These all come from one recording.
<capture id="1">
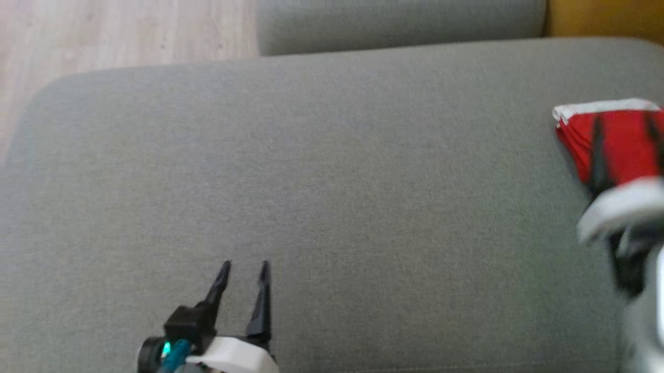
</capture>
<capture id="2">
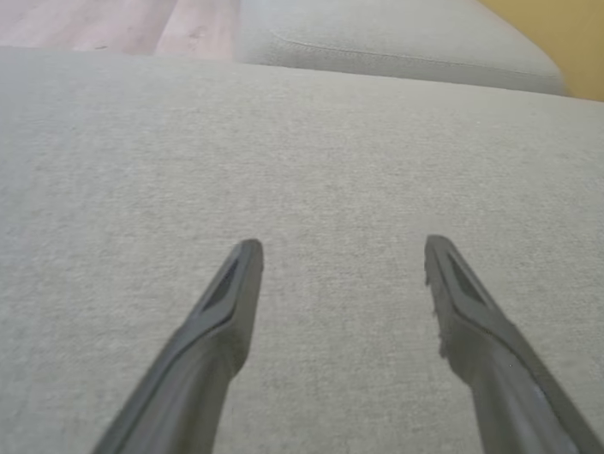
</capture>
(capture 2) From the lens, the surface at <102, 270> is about 0.203 m away.
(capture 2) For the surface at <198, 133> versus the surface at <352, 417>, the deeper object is the surface at <198, 133>.
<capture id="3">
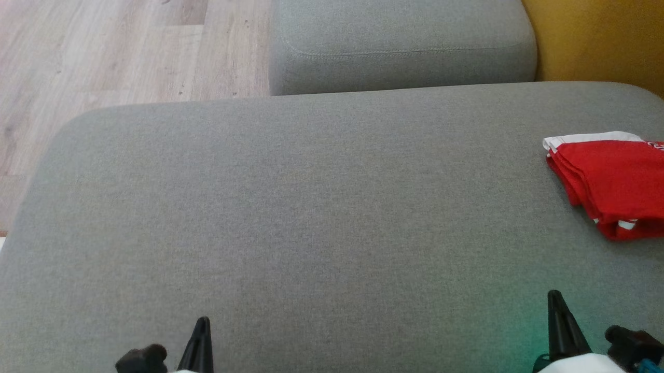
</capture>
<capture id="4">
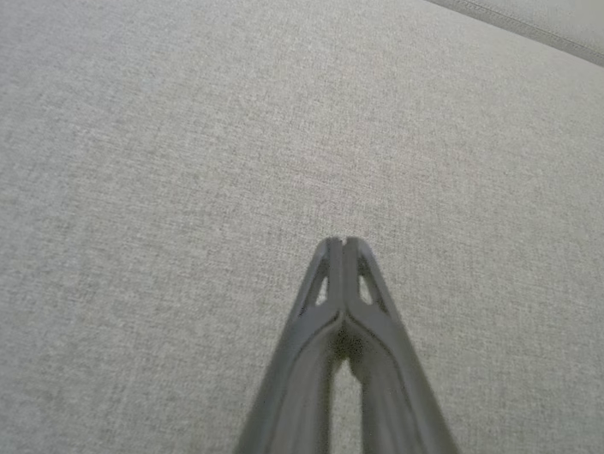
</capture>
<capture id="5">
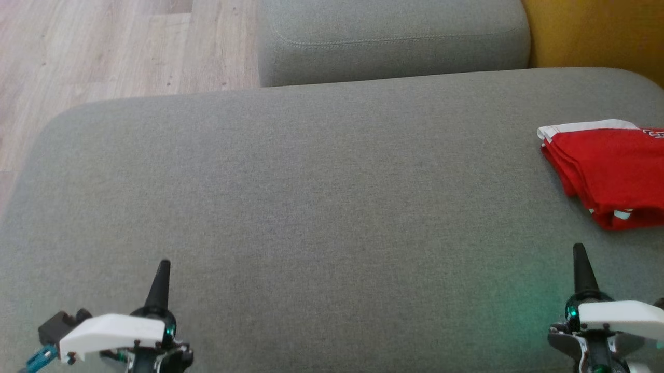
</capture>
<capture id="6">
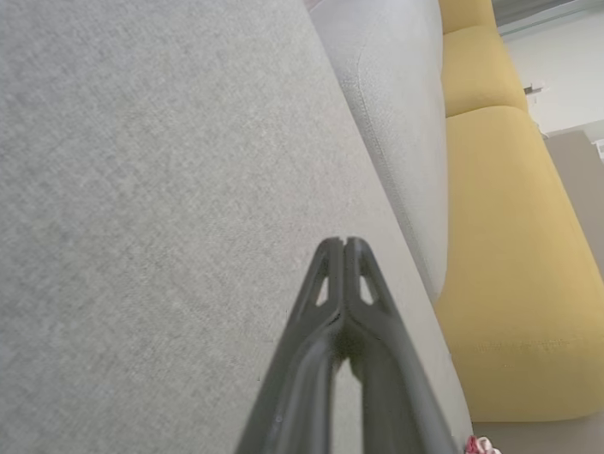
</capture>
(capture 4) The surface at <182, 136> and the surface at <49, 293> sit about 0.085 m from each other.
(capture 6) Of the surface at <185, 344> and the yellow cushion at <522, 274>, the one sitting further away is the yellow cushion at <522, 274>.
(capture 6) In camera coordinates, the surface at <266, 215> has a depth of 0.230 m.
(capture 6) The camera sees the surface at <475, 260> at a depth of 0.998 m.
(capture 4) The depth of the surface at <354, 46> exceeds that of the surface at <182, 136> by 0.081 m.
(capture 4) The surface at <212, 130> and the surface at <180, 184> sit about 0.035 m from each other.
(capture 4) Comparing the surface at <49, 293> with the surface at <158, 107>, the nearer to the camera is the surface at <49, 293>.
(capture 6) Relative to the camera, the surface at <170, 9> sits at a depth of 0.195 m.
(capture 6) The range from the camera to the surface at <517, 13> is 3.179 m.
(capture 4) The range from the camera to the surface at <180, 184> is 0.179 m.
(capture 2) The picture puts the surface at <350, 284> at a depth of 0.210 m.
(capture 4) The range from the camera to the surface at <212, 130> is 0.200 m.
